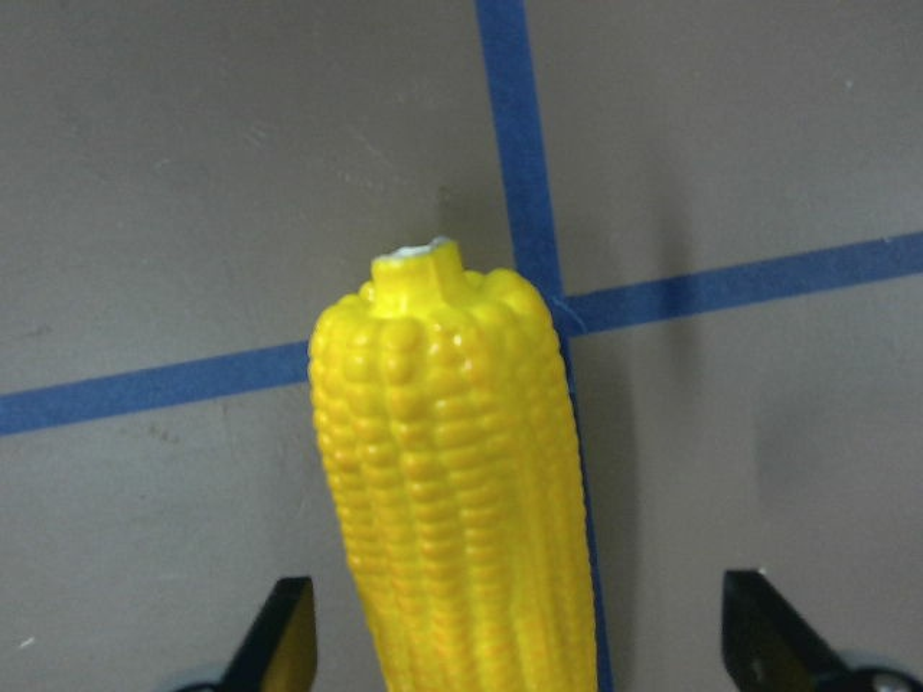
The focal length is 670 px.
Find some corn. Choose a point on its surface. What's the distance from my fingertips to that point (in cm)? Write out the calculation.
Where the fingertips would meet: pixel (514, 589), depth ~ 16.0 cm
Corn: pixel (447, 433), depth ~ 11.5 cm
Forward = object depth - fingertip depth = 11.5 - 16.0 = -4.5 cm
Right of the fingertips ~ -1.5 cm
Down from the fingertips ~ -4.3 cm
Straight-line distance = sqrt(forward**2 + right**2 + down**2) = sqrt((-4.5)**2 + (-1.5)**2 + (-4.3)**2) = 6.4 cm
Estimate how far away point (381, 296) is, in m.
0.12
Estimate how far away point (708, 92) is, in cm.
14.4
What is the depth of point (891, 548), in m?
0.18
